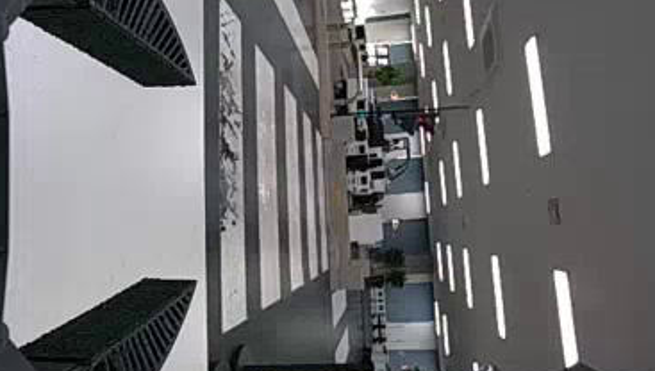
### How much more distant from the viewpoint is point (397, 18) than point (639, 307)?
approximately 8.63 meters

